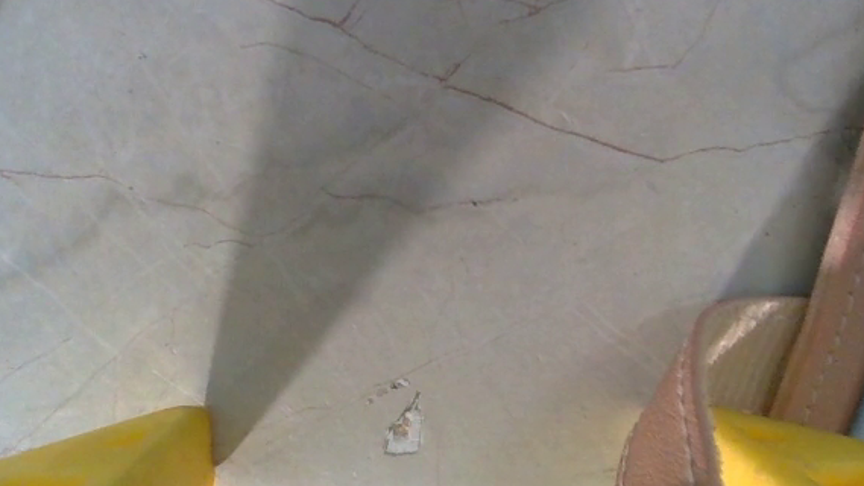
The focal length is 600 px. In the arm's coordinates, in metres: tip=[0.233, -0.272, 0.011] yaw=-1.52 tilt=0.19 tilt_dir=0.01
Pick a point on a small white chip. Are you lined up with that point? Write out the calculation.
Small white chip: at (403, 433)
Going straight down, the gripper lands at: (442, 435)
Error right in the image ≈ -0.007 m
Error up in the image ≈ 0.001 m
Image right, in the arm's axes = (cos(yaw), sin(yaw)) = (cos(-1.52), sin(-1.52)) = (0.051, -0.999)
Image up, in the arm's axes = (-sin(yaw), cos(yaw)) = (0.999, 0.051)
Move = error right · image right + error up · image up = -0.007 · (0.051, -0.999) + 0.001 · (0.999, 0.051) = (0.001, 0.007) m
New position = tip + move = (0.233, -0.272) + (0.001, 0.007) = (0.234, -0.265) m
Distance to move = √(0.001² + 0.007²) = 0.007 m
Lined up (within 0.02 m)? 0.007 < 0.02, so yes
